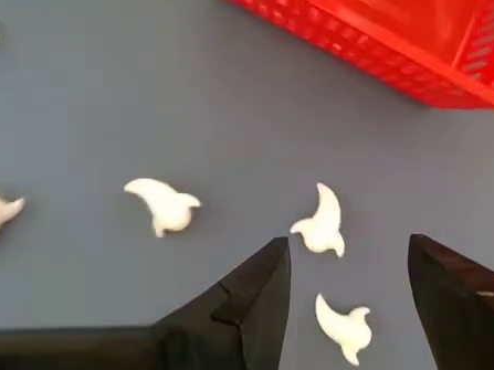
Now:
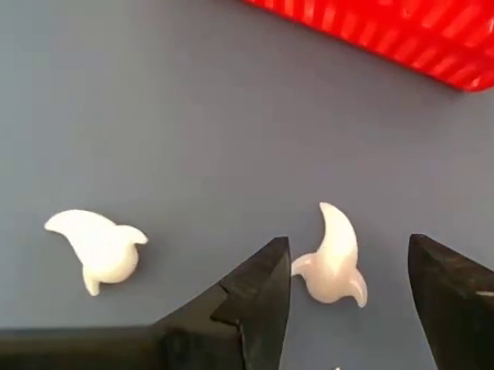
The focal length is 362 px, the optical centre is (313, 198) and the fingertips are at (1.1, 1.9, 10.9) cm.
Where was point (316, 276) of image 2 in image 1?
[311, 235]
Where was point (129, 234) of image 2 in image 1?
[187, 200]
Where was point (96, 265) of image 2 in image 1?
[163, 218]
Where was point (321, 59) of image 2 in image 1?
[318, 69]
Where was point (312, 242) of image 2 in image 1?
[309, 211]
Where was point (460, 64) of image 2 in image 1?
[417, 88]
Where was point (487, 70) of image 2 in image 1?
[442, 99]
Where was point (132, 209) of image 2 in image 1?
[185, 179]
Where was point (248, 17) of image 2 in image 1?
[263, 28]
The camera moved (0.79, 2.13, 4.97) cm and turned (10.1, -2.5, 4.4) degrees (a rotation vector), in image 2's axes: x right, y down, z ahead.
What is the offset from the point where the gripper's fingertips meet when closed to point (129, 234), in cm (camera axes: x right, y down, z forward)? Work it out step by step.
Match in image 1: (187, 200)
Lens distortion: small
With the camera's turn undone = (187, 200) rotated by (-10.1, 2.5, -4.4) degrees = (205, 273)
Parallax in x = 205 - 129 = 76 px
Pixels from centre = 205 - 313 = -108 px
Depth = (focal length * move right - pixels from centre * move ahead) / parallax = (362 * 0.79 - (-108) * 4.97) / 76 = (285.98 - (-536.76)) / 76 = 822.74 / 76 = 10.8 cm
Right of the camera = (x - centre x) * depth / focal length = (129 - 313) * 10.8 / 362 = -5.5 cm
Down from the camera = (y - centre y) * depth / focal length = (234 - 198) * 10.8 / 362 = 1.1 cm
From the fingertips = (right, down, depth) - fingertips = (-5.5, 1.1, 10.8) - (1.1, 1.9, 10.9) = (-6.6, -0.8, -0.1) cm
Would closing now pinch that exact spot? no
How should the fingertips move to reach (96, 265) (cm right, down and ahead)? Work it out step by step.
Match in image 1: (163, 218)
Lens distortion: small
With the camera's turn undone = (163, 218) rotated by (-10.1, 2.5, -4.4) degrees = (182, 294)
Parallax in x = 182 - 96 = 86 px
Pixels from centre = 182 - 313 = -131 px
Depth = (focal length * move right - pixels from centre * move ahead) / parallax = (362 * 0.79 - (-131) * 4.97) / 86 = (285.98 - (-651.07)) / 86 = 937.05 / 86 = 10.9 cm
Right of the camera = (x - centre x) * depth / focal length = (96 - 313) * 10.9 / 362 = -6.5 cm
Down from the camera = (y - centre y) * depth / focal length = (265 - 198) * 10.9 / 362 = 2.0 cm
From the fingertips = (right, down, depth) - fingertips = (-6.5, 2.0, 10.9) - (1.1, 1.9, 10.9) = (-7.6, 0.1, 0.0) cm
Would closing now pinch that exact spot? no
